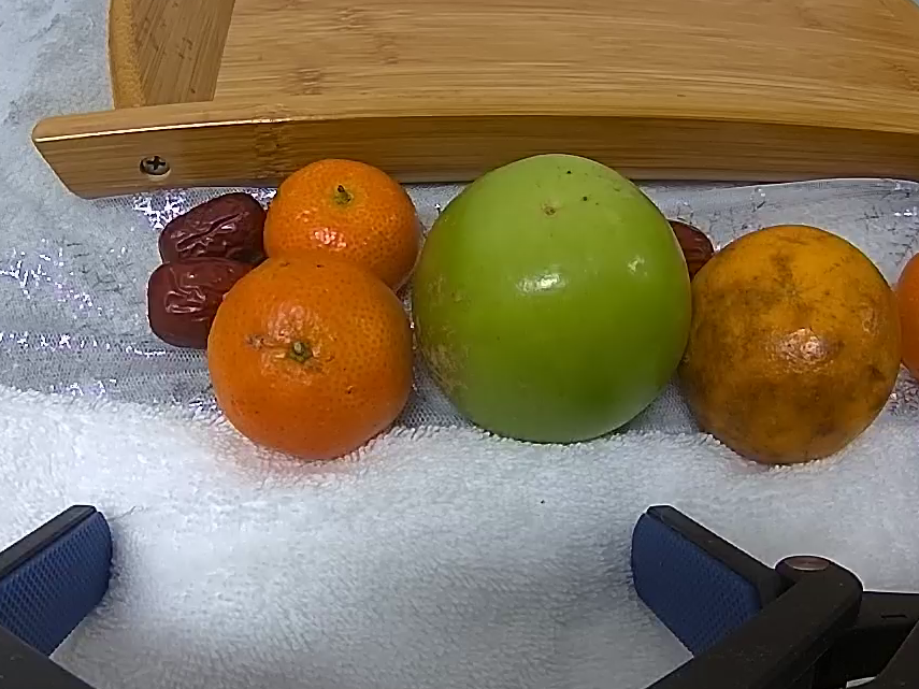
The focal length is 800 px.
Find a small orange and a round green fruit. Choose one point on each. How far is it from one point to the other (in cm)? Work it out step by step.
Small orange: at (312, 338), depth ≈ 14.7 cm
Round green fruit: at (550, 299), depth ≈ 14.2 cm
Difference in the image plane ≈ 4.4 cm
Depth difference = 14.7 − 14.2 = 0.5 cm
Straight-line distance = √(difference in the image plane² + depth difference²) = √(4.4² + 0.5²) = 4.4 cm
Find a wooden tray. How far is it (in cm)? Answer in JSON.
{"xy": [431, 17], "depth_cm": 26.5}
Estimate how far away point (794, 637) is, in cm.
7.5
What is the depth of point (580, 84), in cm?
23.6
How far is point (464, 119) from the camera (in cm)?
19.5
